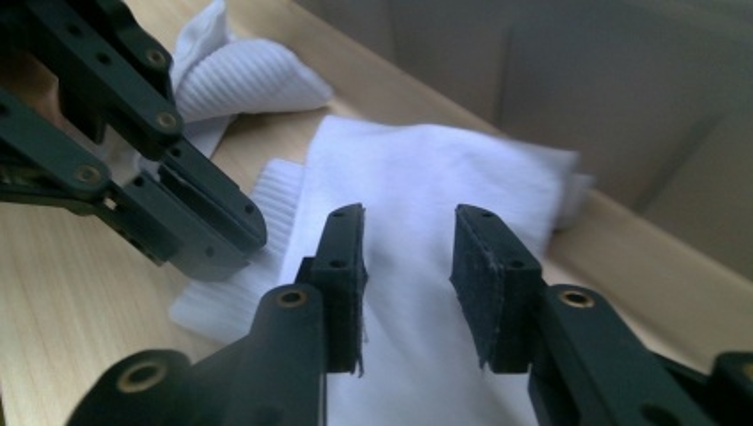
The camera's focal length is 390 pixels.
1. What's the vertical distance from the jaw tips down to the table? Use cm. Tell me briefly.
The tips are 2.3 cm up.
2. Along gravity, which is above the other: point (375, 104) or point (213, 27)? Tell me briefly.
It's point (213, 27).
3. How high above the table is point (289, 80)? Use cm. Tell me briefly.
It's 2.2 cm up.
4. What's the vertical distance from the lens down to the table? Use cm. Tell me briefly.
The camera is at 12.2 cm.
